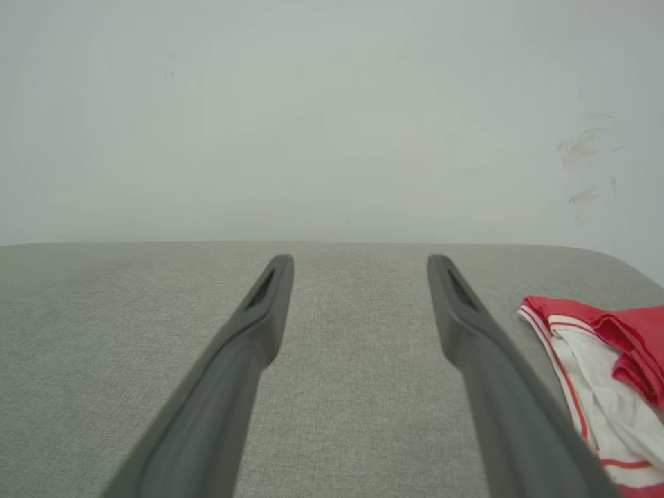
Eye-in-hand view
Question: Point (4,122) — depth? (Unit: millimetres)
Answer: About 737 mm from the camera.

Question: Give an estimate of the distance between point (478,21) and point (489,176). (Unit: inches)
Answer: Roughly 9.9 in in a straight line.

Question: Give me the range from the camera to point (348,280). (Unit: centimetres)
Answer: I'd estimate 40.0 cm.

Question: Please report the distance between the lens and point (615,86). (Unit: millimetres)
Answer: The depth is 514 mm.

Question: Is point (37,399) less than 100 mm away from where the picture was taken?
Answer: no

